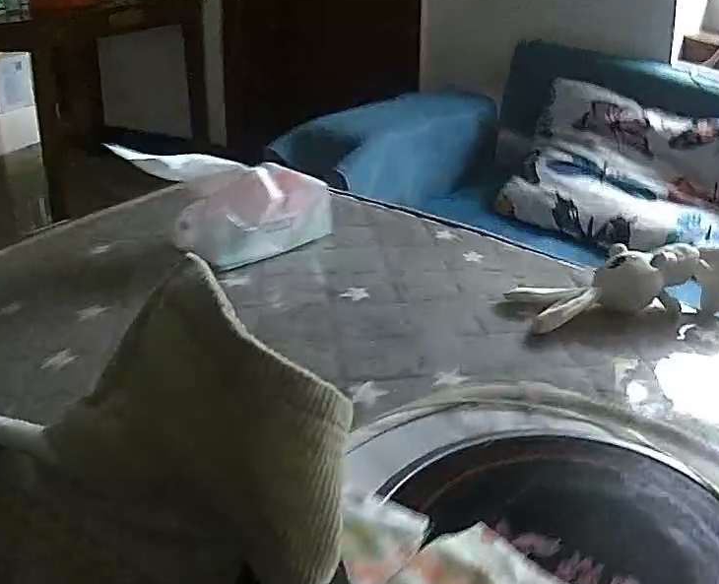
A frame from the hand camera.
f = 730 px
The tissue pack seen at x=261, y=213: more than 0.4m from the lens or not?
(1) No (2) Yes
2
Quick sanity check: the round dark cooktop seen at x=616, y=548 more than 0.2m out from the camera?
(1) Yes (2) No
1
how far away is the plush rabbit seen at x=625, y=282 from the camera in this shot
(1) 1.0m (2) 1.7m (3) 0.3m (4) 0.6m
4
